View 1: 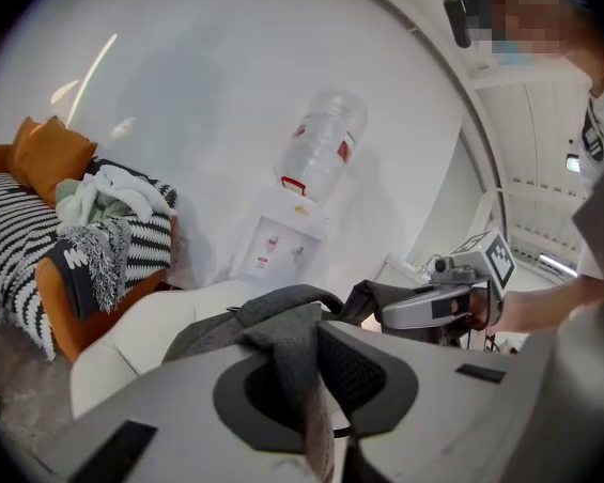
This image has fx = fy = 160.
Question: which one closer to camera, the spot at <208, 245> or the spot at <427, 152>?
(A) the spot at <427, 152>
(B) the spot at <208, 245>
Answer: (B)

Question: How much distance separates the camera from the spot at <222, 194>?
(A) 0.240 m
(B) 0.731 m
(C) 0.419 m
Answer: (B)

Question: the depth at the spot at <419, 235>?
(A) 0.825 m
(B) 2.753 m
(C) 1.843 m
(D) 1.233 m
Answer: (D)

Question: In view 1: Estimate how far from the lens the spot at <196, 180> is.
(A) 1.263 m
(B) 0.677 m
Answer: (B)

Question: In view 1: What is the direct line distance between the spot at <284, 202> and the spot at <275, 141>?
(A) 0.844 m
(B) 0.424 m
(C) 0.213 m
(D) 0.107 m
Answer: (B)

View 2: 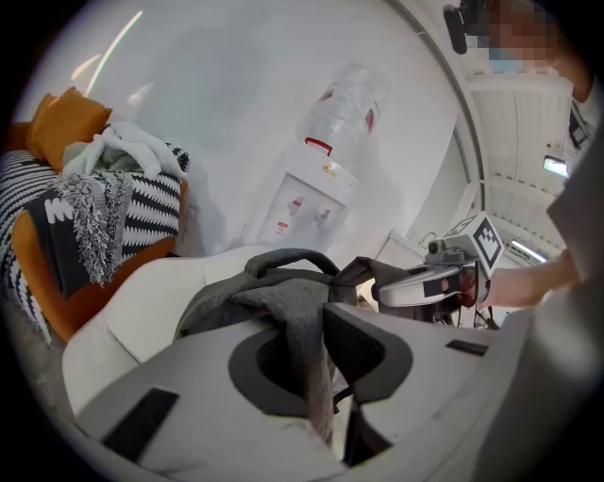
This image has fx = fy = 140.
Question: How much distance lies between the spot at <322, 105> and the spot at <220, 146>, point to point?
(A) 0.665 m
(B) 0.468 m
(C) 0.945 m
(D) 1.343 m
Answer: (B)

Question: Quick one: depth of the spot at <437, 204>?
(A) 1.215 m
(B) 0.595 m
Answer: (A)

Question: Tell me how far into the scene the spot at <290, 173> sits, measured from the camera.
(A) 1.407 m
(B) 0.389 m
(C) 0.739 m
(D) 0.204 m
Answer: (B)

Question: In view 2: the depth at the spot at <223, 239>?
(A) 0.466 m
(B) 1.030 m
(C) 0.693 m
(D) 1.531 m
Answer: (C)

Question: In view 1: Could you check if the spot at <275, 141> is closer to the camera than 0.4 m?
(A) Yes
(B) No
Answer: (B)

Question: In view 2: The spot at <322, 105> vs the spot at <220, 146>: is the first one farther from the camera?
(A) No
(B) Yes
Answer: (A)

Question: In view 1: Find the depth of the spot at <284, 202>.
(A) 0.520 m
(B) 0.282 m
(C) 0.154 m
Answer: (A)

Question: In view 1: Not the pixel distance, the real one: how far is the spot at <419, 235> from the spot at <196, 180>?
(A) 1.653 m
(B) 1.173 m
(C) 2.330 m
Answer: (A)

